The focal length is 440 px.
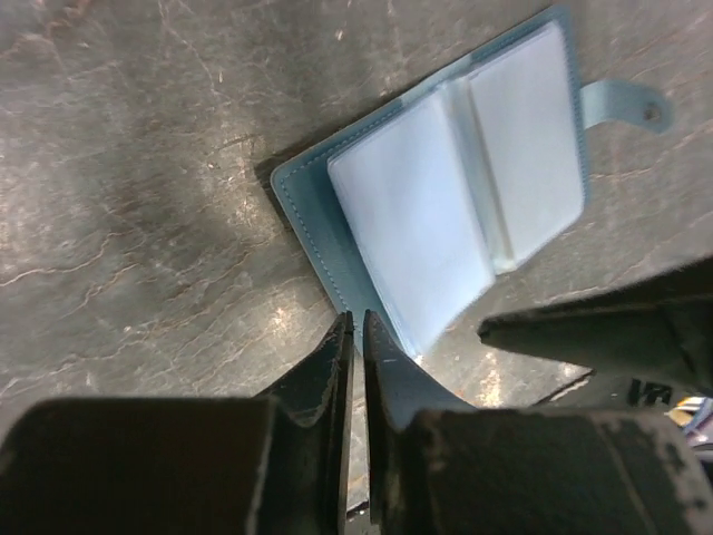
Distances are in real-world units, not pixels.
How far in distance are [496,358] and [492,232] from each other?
82 millimetres

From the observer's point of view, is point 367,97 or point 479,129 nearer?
point 367,97

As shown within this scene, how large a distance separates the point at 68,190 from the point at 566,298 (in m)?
0.256

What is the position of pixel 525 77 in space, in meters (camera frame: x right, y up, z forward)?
(0.070, 0.083, 0.188)

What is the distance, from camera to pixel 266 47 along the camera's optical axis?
140 mm

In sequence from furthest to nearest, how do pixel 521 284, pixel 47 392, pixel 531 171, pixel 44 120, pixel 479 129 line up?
pixel 521 284 → pixel 531 171 → pixel 479 129 → pixel 47 392 → pixel 44 120

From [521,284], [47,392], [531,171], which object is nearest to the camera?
[47,392]

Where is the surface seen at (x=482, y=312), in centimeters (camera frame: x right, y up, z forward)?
(6.3, -2.3, 23.2)

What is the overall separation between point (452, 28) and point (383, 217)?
8.1 centimetres

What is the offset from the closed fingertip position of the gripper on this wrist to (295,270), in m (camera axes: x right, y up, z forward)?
(-0.024, 0.019, 0.020)

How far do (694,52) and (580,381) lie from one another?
218mm

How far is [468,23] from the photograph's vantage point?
0.575 feet

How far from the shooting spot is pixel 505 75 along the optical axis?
0.182m

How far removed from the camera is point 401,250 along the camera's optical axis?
178mm

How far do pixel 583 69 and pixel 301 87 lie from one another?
0.152m

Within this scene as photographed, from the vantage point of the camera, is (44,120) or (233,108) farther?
(233,108)

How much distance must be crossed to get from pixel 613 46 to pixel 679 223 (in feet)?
0.513

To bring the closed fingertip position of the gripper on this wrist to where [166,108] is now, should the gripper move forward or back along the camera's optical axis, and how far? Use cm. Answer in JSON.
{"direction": "back", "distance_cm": 1.8}

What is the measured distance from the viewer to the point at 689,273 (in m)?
0.112

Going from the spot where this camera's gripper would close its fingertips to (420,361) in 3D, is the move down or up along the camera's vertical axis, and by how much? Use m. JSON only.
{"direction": "down", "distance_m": 0.027}

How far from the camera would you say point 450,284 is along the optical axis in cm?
20.0

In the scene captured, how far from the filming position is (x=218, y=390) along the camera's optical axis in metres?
0.167

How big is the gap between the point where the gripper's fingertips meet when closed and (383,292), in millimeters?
31

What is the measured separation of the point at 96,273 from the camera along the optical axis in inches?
5.30

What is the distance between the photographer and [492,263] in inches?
8.30

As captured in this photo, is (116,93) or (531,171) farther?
(531,171)

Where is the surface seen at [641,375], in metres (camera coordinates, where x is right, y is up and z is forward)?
(0.090, -0.034, 0.140)
